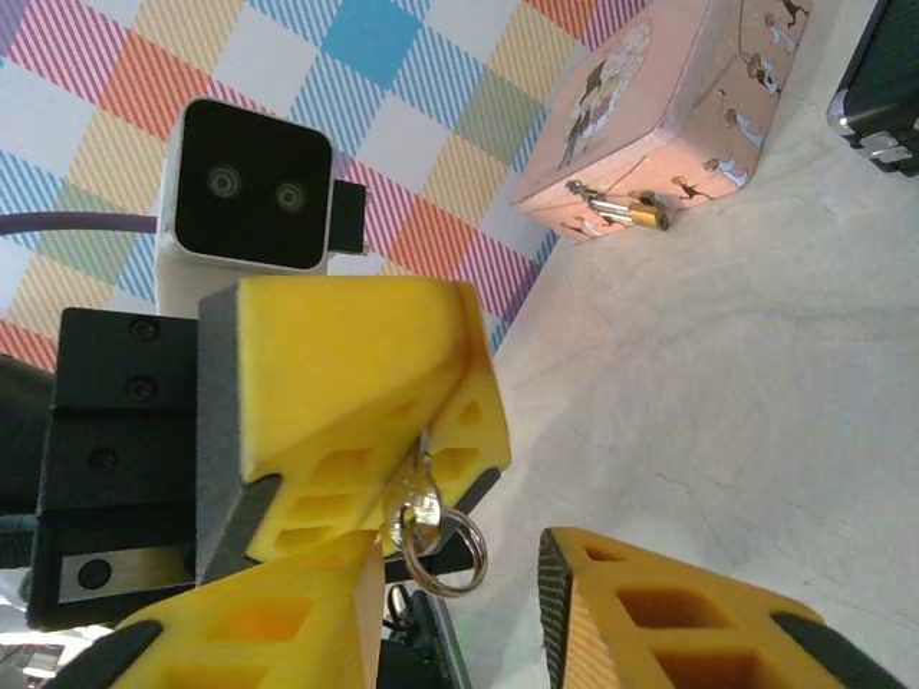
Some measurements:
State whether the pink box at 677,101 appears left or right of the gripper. Right
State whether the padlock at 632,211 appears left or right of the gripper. Right
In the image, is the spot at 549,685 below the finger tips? Yes
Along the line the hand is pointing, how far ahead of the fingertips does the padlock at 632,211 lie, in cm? 41.1cm
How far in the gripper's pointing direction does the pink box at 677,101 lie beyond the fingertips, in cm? 35.7cm
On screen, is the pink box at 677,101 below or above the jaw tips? Above
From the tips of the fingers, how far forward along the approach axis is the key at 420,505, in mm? 5mm
